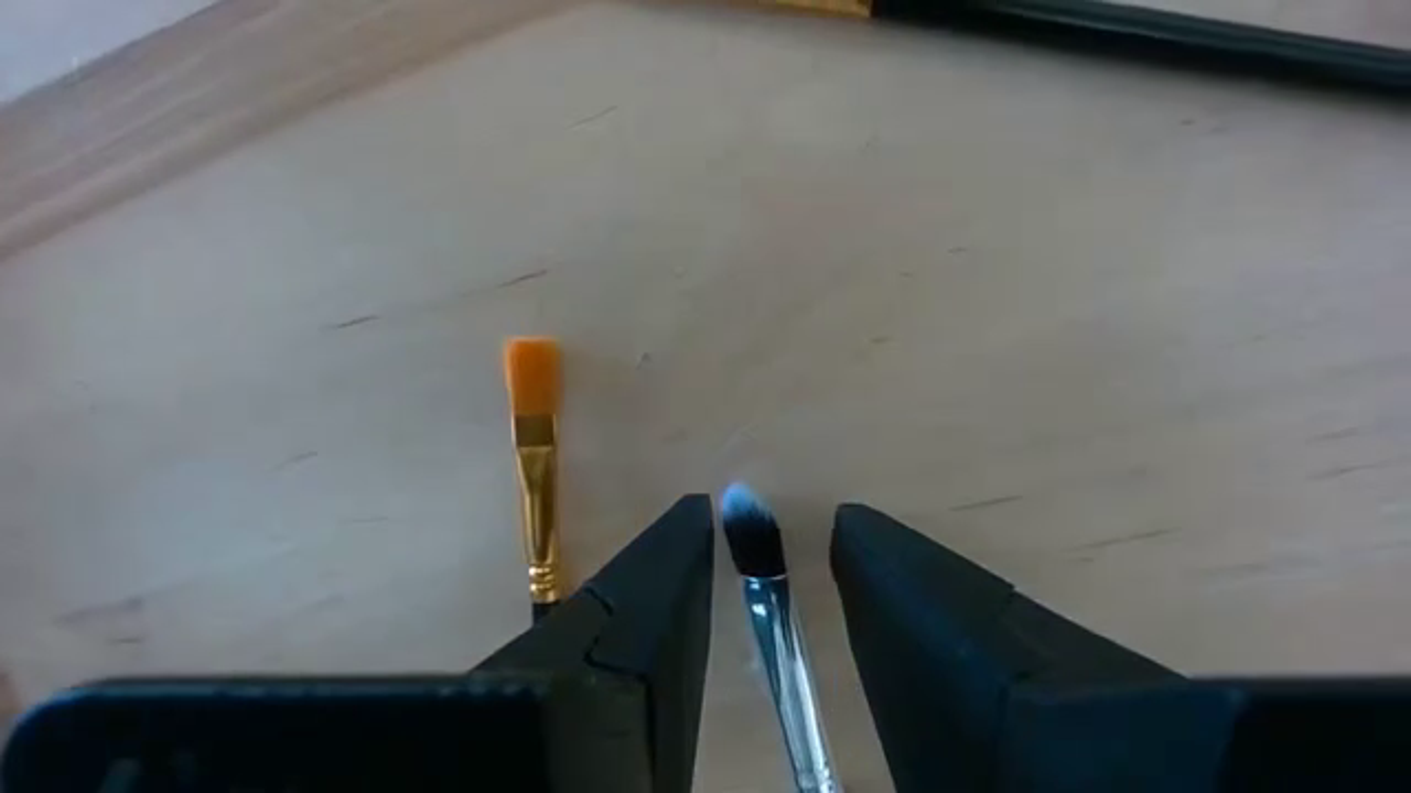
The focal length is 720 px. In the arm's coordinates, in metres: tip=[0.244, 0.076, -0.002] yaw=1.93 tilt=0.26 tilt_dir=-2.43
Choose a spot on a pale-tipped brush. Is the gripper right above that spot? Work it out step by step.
Pale-tipped brush: at (759, 584)
Where the gripper would land: (777, 527)
Error right in the picture: about -0.003 m
Error up in the picture: about -0.010 m
Picture right, in the arm's axes = (cos(yaw), sin(yaw)) = (cos(1.93), sin(1.93)) = (-0.352, 0.936)
Picture up, in the arm's axes = (-sin(yaw), cos(yaw)) = (-0.936, -0.352)
Move = error right * picture right + error up * picture up = -0.003 * (-0.352, 0.936) + (-0.010) * (-0.936, -0.352) = (0.010, 0.001) m
New position = tip + move = (0.244, 0.076) + (0.010, 0.001) = (0.254, 0.077) m
Length of the move = sqrt(0.010^2 + 0.001^2) = 0.010 m
Lined up (within 0.02 m)? 0.010 < 0.02, so yes
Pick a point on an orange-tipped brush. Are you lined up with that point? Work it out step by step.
Orange-tipped brush: at (532, 450)
Where the gripper would land: (777, 527)
Error right in the picture: about -0.039 m
Error up in the picture: about 0.011 m
Picture right, in the arm's axes = (cos(yaw), sin(yaw)) = (cos(1.93), sin(1.93)) = (-0.352, 0.936)
Picture up, in the arm's axes = (-sin(yaw), cos(yaw)) = (-0.936, -0.352)
Move = error right * picture right + error up * picture up = -0.039 * (-0.352, 0.936) + 0.011 * (-0.936, -0.352) = (0.003, -0.040) m
New position = tip + move = (0.244, 0.076) + (0.003, -0.040) = (0.247, 0.036) m
Length of the move = sqrt(0.003^2 + (-0.040)^2) = 0.040 m
Lined up (within 0.02 m)? 0.040 >= 0.02, so no
